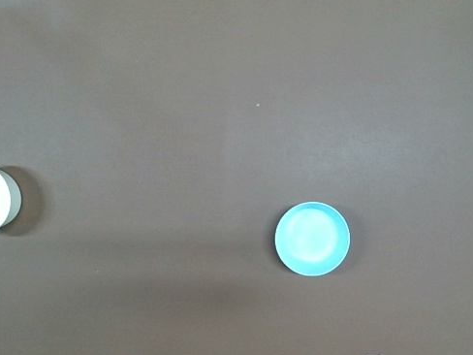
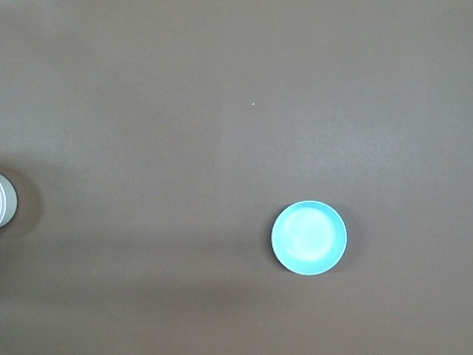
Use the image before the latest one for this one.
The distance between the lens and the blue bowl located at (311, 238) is 64.1 cm.
